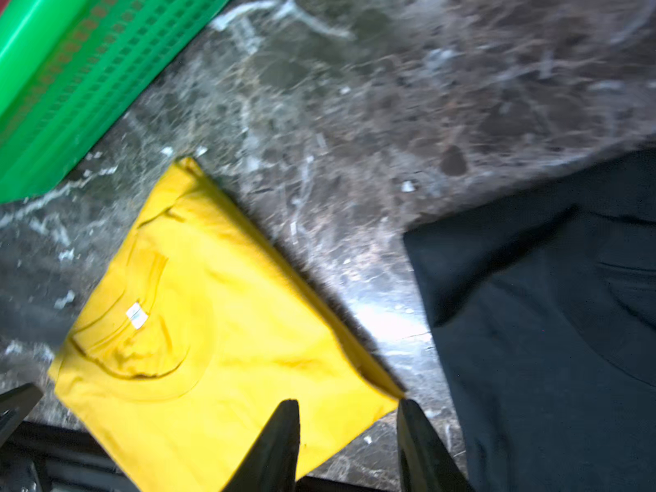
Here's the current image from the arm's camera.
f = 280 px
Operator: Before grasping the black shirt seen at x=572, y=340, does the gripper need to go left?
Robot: no
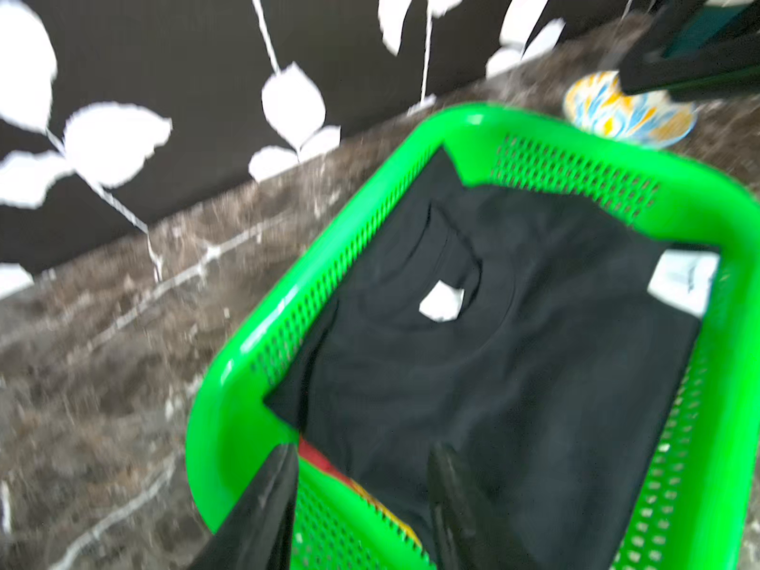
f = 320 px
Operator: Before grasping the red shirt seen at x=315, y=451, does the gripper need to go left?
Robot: yes
